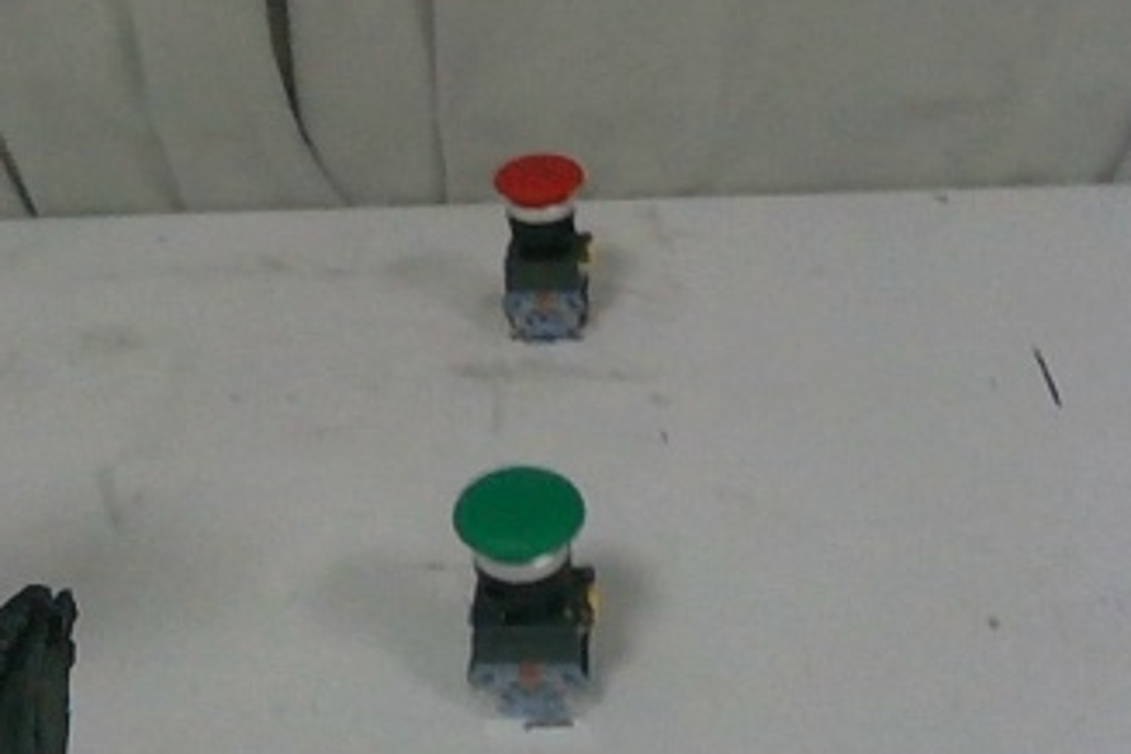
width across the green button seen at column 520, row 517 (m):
0.037
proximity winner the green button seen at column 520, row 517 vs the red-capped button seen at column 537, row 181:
green button
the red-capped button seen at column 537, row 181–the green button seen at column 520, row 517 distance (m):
0.214
